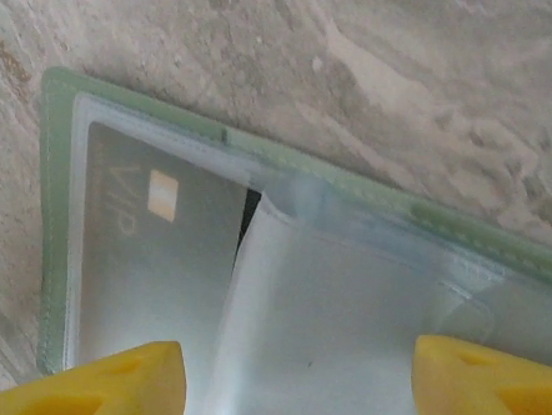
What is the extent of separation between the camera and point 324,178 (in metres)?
0.099

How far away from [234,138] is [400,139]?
3.6 centimetres

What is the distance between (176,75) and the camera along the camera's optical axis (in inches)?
4.60

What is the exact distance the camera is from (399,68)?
0.088m

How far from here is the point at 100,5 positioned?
0.125 meters

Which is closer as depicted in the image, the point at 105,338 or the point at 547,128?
the point at 547,128

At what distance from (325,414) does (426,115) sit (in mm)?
68

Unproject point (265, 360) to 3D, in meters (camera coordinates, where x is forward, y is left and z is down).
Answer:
(0.112, 0.002, 0.034)

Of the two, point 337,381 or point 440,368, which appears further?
point 337,381

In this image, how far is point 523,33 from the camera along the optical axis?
76 mm

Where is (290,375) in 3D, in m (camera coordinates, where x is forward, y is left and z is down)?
(0.110, -0.003, 0.037)

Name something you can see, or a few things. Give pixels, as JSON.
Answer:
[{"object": "raised clear sleeve", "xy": [342, 340]}]

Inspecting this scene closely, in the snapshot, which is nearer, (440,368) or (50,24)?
(440,368)

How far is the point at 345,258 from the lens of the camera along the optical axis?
0.316 ft

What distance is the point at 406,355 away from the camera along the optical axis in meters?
0.098

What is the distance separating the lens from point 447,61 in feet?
0.272

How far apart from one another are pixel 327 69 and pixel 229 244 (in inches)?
1.72
